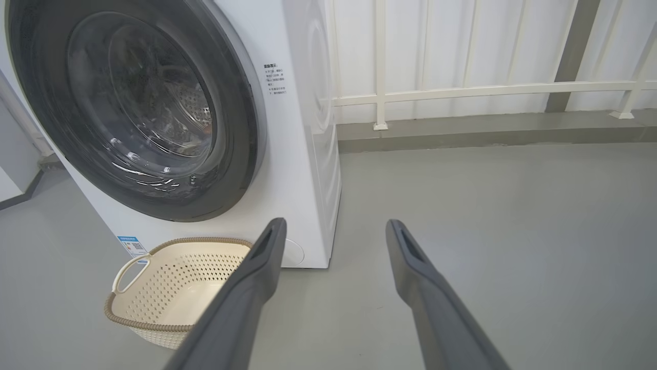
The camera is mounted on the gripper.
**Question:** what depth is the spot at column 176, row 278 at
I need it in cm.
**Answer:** 63.0 cm

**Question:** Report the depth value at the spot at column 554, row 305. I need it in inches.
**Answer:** 19.4 in

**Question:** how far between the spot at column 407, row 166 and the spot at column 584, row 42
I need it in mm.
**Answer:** 917 mm

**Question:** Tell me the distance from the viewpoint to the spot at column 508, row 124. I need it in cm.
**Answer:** 117.4 cm

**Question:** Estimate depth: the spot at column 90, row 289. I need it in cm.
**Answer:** 68.1 cm

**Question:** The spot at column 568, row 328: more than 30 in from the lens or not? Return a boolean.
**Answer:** false

